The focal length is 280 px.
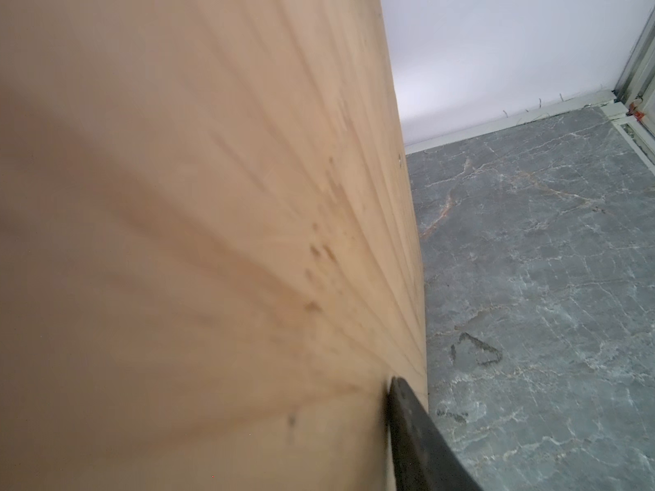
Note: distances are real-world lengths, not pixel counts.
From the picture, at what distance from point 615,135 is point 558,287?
22.4 cm

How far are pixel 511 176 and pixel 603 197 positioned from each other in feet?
0.321

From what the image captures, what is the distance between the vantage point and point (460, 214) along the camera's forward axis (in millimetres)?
372

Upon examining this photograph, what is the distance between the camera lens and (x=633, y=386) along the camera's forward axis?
24.1 centimetres

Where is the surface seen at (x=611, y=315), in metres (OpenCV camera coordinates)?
(0.279, 0.064, 0.267)

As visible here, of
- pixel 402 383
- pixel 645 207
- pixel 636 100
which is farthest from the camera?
pixel 636 100

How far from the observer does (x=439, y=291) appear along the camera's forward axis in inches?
13.23

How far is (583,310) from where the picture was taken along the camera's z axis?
0.909ft

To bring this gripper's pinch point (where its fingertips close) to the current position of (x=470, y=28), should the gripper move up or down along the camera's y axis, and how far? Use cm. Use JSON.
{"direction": "up", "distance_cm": 30.8}

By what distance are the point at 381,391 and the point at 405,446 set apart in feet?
0.077

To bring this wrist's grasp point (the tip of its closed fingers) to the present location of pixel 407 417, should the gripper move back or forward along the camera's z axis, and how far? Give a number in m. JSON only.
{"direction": "back", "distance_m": 0.025}

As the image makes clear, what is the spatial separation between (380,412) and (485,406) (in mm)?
253

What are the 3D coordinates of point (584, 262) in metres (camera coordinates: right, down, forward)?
(0.281, 0.017, 0.296)

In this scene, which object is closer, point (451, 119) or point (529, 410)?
point (529, 410)

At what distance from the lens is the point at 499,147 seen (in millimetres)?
398

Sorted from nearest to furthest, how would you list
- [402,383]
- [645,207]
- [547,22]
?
[402,383] < [645,207] < [547,22]

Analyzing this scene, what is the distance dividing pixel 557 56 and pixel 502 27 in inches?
3.85

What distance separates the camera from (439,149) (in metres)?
0.436

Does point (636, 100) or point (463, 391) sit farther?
point (636, 100)

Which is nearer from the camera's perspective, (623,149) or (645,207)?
(645,207)

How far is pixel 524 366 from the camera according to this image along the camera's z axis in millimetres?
274

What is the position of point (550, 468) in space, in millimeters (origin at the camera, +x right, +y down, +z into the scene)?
(190, 178, 237)

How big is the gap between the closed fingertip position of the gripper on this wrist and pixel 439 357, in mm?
251

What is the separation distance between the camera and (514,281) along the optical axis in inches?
12.28

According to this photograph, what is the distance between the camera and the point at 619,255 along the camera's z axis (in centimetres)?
28.7

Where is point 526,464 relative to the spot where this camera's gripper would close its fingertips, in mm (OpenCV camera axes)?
(173, 132, 147)

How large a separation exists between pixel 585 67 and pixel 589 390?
40.3 cm
